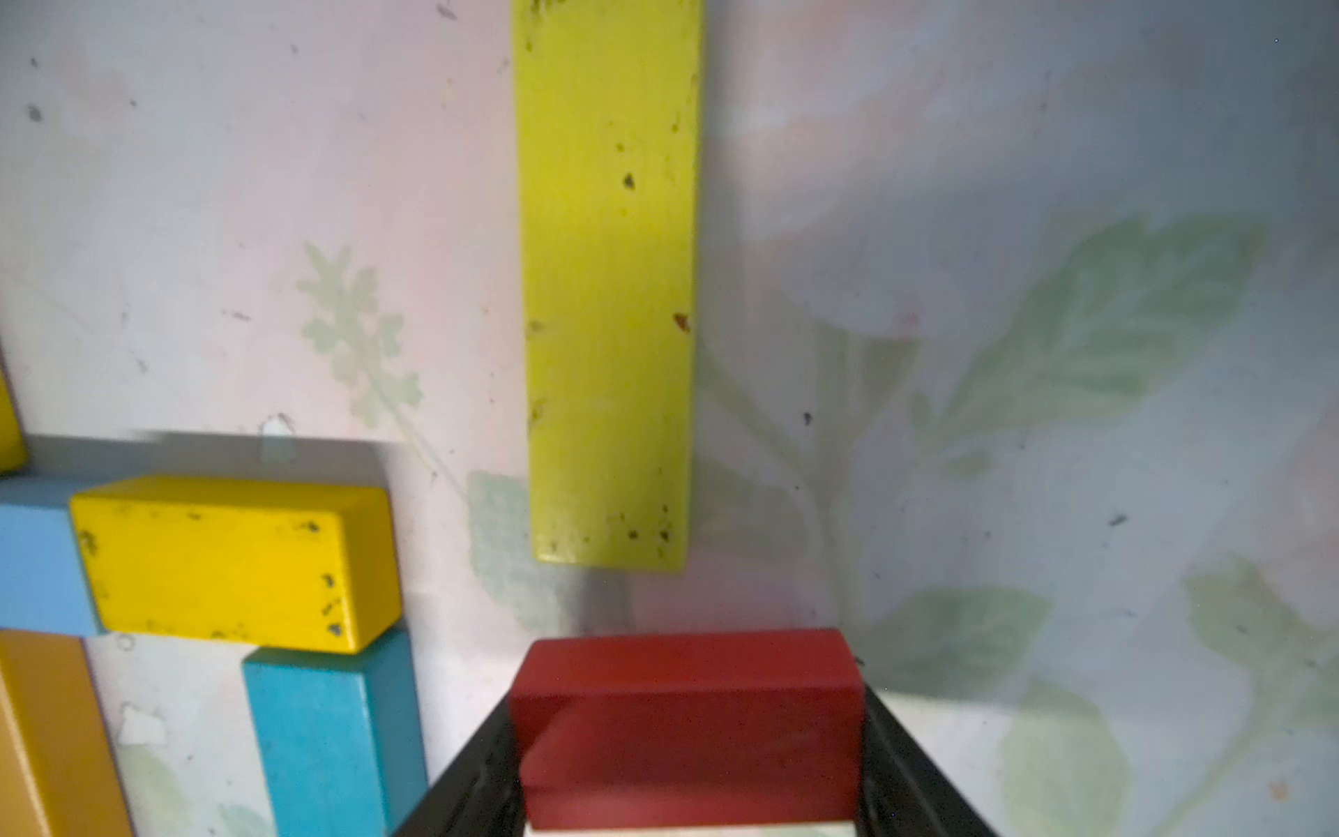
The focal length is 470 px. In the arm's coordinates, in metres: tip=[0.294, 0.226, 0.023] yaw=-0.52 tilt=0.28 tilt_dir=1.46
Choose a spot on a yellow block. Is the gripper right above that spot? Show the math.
Yellow block: pixel (607, 59)
Where the gripper would land: (679, 660)
Gap right in the image ≈ -0.010 m
Gap up in the image ≈ 0.105 m
Image right, in the arm's axes = (cos(yaw), sin(yaw)) = (cos(-0.52), sin(-0.52)) = (0.868, -0.497)
Image up, in the arm's axes = (-sin(yaw), cos(yaw)) = (0.497, 0.868)
Move = gap right × image right + gap up × image up = -0.010 × (0.868, -0.497) + 0.105 × (0.497, 0.868) = (0.044, 0.096) m
Target = tip + move = (0.294, 0.226) + (0.044, 0.096) = (0.338, 0.322) m
Length of the move = √(0.044² + 0.096²) = 0.106 m
Lined up (within 0.02 m)? 0.106 ≥ 0.02, so no
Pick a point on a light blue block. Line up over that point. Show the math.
Light blue block: pixel (332, 704)
Where the gripper would land: (679, 660)
Gap right in the image ≈ -0.073 m
Gap up in the image ≈ -0.006 m
Image right, in the arm's axes = (cos(yaw), sin(yaw)) = (cos(-0.52), sin(-0.52)) = (0.868, -0.497)
Image up, in the arm's axes = (-sin(yaw), cos(yaw)) = (0.497, 0.868)
Move = gap right × image right + gap up × image up = -0.073 × (0.868, -0.497) + (-0.006) × (0.497, 0.868) = (-0.066, 0.031) m
Target = tip + move = (0.294, 0.226) + (-0.066, 0.031) = (0.228, 0.257) m
Length of the move = √((-0.066)² + 0.031²) = 0.073 m
Lined up to begin with (within 0.02 m)? 0.073 ≥ 0.02, so no
